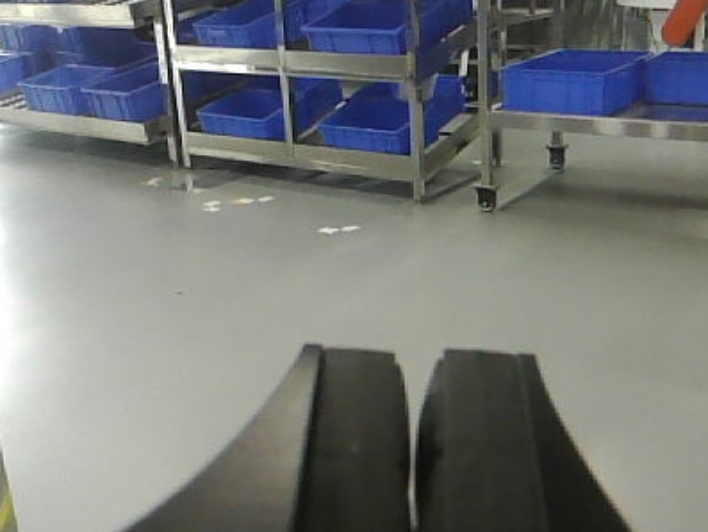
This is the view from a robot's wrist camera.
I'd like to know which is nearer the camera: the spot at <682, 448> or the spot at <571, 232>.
The spot at <682, 448>.

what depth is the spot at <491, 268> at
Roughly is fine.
2.6 m.

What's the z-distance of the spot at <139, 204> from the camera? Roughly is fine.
3.4 m.

